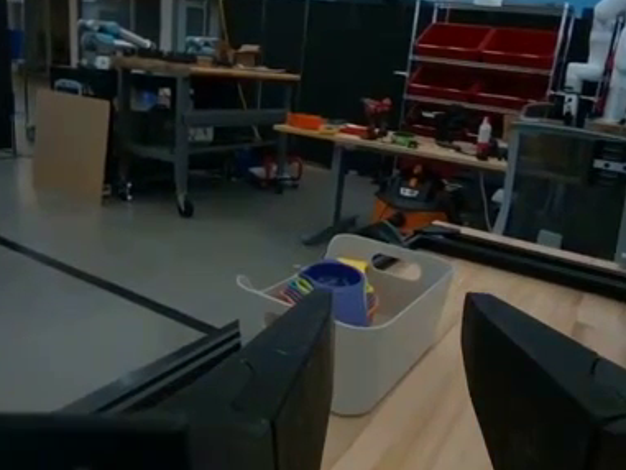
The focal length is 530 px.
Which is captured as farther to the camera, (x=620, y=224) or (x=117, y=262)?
(x=117, y=262)

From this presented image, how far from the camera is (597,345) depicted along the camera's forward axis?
55.7 centimetres

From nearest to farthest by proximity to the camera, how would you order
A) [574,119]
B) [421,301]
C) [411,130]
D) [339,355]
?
[339,355], [421,301], [574,119], [411,130]

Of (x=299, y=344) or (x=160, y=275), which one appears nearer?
(x=299, y=344)

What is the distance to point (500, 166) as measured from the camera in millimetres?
2650

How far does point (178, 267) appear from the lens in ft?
10.19

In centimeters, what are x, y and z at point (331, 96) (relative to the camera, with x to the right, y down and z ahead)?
(17.3, -126.4, 482.4)

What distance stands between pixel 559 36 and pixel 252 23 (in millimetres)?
2808

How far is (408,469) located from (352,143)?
282.2cm

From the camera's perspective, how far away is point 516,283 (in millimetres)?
718

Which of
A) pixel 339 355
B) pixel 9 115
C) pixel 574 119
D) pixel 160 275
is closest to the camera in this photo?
pixel 339 355

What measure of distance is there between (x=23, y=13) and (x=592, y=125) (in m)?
4.96

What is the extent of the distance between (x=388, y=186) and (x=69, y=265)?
71.35 inches

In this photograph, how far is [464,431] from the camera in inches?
15.82

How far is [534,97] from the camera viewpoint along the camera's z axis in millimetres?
4073

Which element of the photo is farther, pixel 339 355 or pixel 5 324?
pixel 5 324

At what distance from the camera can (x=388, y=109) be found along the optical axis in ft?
10.45

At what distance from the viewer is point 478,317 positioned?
0.09 m

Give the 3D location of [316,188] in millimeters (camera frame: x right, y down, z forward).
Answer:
(42, -443, 5042)

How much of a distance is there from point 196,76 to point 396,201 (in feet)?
5.95

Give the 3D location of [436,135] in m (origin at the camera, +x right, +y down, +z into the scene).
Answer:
(0.793, -0.637, 3.346)

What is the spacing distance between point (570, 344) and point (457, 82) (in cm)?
463.0

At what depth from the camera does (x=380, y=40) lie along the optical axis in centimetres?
465.0
